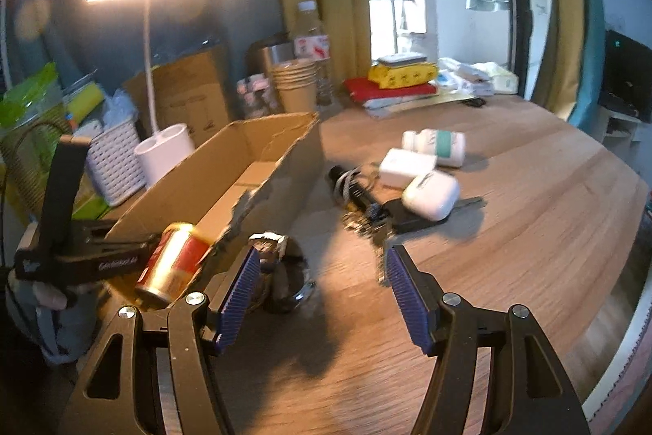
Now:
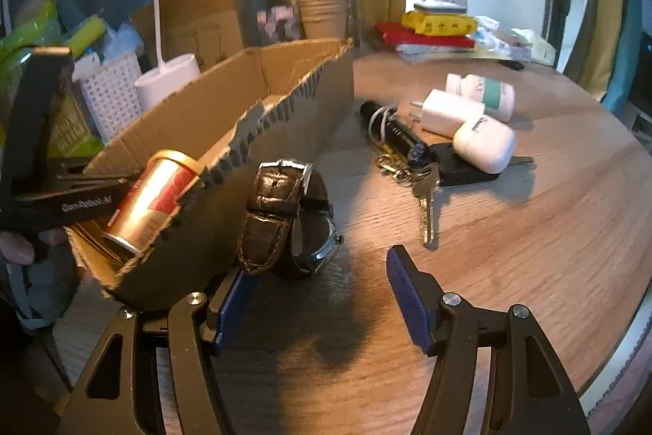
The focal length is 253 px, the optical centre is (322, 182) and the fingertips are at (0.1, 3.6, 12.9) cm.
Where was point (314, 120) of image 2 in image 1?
[290, 191]
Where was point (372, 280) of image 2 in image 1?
[341, 312]
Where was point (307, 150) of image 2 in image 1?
[286, 215]
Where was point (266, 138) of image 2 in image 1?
[252, 215]
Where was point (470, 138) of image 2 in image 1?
[415, 195]
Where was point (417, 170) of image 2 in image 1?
[375, 223]
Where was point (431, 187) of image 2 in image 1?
[384, 238]
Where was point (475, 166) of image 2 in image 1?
[422, 216]
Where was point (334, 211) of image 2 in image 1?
[309, 263]
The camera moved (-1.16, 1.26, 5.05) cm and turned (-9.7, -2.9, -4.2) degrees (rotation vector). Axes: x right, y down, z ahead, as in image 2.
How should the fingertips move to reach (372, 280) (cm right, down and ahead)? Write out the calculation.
Same point in image 1: (341, 312)
Lens distortion: too large to triangulate
Estimated depth ≈ 12.9 cm
Right of the camera ≈ 2.8 cm
Down from the camera ≈ 5.4 cm
Offset = (right, down, depth) − fingertips = (2.8, 5.4, 12.9) − (0.1, 3.6, 12.9) = (2.7, 1.8, 0.0) cm
Is that point where the fingertips would close? maybe
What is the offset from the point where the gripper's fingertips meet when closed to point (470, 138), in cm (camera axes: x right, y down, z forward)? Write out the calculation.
Same point in image 1: (415, 195)
Lens distortion: too large to triangulate
Estimated depth ≈ 15.1 cm
Right of the camera ≈ 10.2 cm
Down from the camera ≈ -3.0 cm
Offset = (right, down, depth) − fingertips = (10.2, -3.0, 15.1) − (0.1, 3.6, 12.9) = (10.1, -6.6, 2.2) cm
Is that point where the fingertips would close? no
